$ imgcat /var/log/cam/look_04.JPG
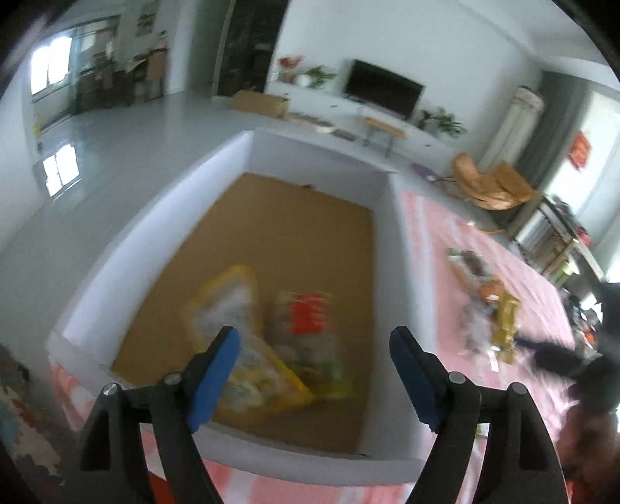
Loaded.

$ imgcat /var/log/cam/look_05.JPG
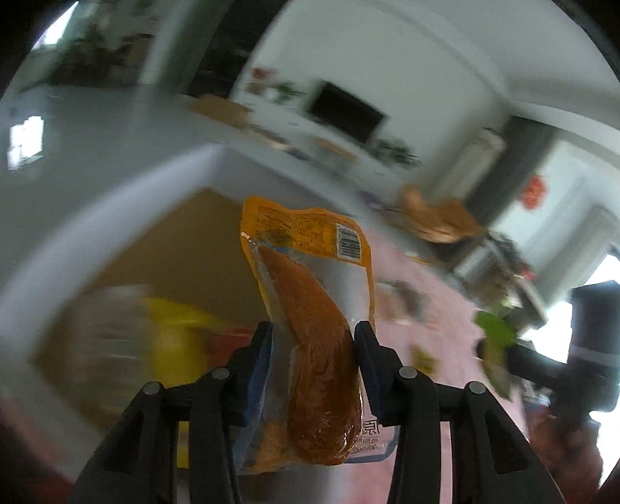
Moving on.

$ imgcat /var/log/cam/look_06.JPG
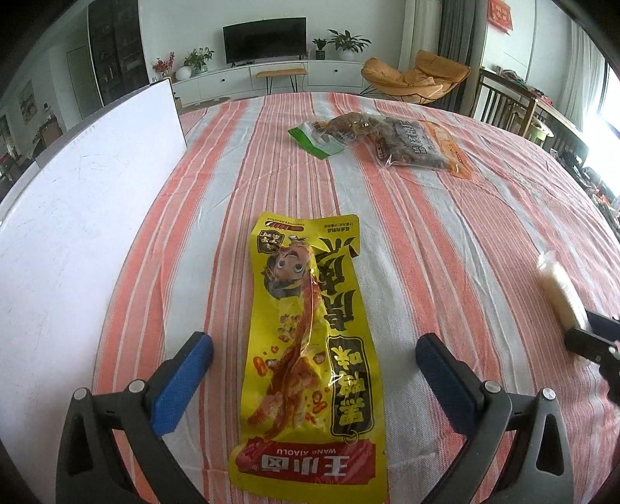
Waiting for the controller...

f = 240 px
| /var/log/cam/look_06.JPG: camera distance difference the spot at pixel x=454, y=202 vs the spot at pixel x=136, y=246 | 3 cm. |
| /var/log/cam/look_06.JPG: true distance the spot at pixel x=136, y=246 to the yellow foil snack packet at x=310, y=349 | 17 cm. |
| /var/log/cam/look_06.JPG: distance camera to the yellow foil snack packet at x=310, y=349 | 11 cm. |
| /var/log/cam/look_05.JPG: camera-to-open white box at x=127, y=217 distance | 26 cm. |
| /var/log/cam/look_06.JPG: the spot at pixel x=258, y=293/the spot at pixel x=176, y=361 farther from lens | The spot at pixel x=258, y=293. |
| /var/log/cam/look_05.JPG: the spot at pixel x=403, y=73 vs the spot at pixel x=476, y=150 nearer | The spot at pixel x=403, y=73. |
